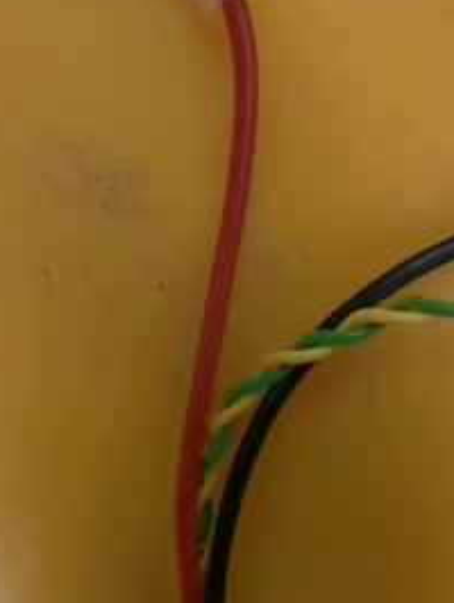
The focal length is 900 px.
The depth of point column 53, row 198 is 0.08 m.
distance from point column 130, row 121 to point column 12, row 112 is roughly 0.01 m
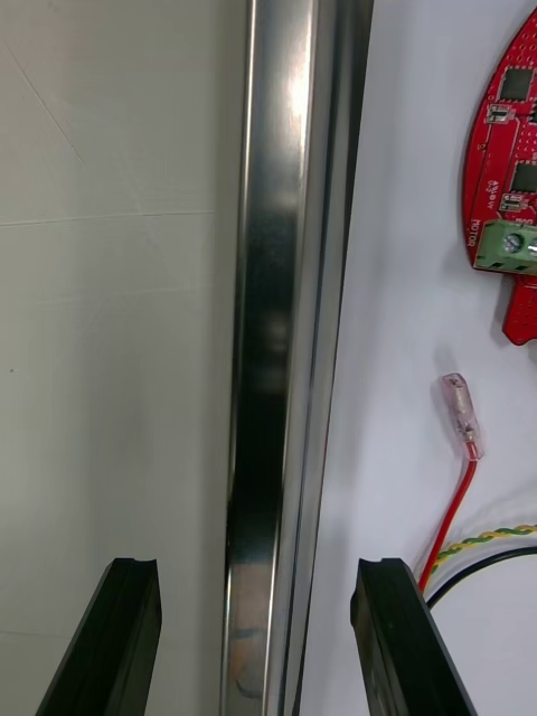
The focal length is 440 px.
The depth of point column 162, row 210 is 0.11 m.
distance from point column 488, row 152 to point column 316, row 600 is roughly 0.13 m
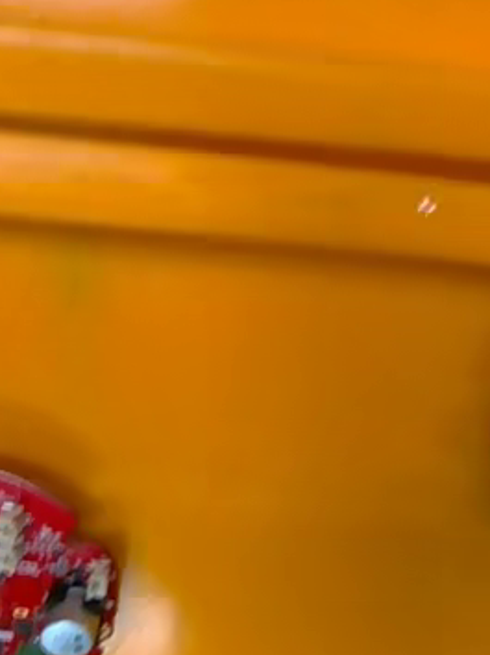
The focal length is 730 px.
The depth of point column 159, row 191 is 0.14 m.
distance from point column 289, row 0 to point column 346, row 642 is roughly 0.20 m
